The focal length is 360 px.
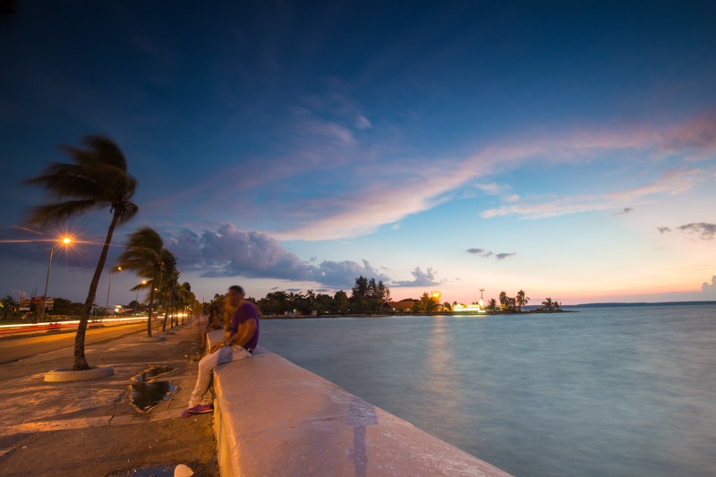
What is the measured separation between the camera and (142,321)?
206ft

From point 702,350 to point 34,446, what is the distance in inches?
1762

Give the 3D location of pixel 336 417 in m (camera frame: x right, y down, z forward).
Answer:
(-0.17, 1.35, 2.72)

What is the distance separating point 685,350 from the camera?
32469mm

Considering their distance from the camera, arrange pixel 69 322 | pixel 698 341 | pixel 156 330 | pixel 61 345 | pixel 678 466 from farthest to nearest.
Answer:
1. pixel 69 322
2. pixel 698 341
3. pixel 156 330
4. pixel 61 345
5. pixel 678 466

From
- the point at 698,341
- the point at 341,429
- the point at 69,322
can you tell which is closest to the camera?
the point at 341,429

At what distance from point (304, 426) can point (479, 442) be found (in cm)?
986

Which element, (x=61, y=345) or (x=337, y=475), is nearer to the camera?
(x=337, y=475)

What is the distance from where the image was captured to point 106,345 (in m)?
17.1

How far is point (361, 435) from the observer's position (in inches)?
92.3

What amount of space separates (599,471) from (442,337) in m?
49.5

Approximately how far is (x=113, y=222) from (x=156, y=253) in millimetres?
12267

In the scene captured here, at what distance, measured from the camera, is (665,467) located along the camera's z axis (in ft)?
29.1

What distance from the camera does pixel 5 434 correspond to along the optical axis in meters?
4.37

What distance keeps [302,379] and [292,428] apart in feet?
6.32

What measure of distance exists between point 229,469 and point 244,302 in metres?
4.04

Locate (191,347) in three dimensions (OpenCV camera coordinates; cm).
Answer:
(-768, 503, 1659)

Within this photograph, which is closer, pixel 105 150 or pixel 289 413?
pixel 289 413

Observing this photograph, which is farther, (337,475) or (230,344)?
(230,344)

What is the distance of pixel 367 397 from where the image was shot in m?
16.0

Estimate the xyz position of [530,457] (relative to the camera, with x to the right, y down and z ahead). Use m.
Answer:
(4.43, 5.64, 9.27)

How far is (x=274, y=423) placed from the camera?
2602mm

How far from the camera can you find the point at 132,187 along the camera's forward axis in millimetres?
10188
